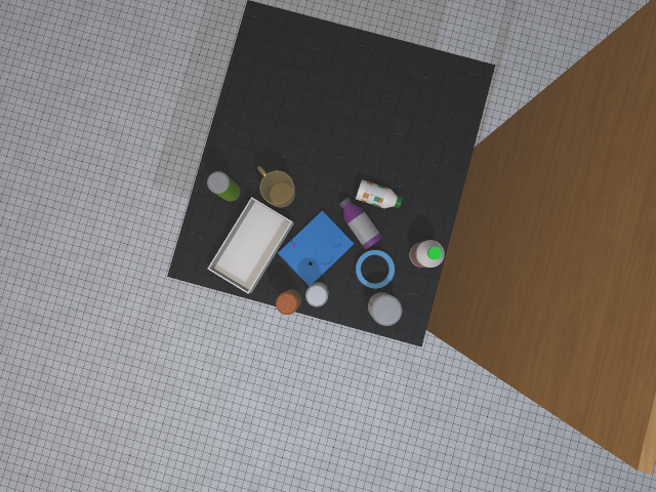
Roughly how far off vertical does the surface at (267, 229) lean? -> 90 degrees.
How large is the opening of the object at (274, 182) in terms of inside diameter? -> 3 inches.
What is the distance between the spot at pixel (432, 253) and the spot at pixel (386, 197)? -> 8 inches.
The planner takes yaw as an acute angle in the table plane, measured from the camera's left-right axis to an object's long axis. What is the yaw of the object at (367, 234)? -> 55 degrees.
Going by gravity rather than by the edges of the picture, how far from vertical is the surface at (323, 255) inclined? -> 89 degrees.
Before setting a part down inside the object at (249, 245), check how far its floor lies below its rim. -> 2 inches.
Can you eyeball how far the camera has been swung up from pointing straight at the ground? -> 3 degrees.
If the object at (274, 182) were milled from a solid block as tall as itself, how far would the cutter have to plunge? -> 4 inches.
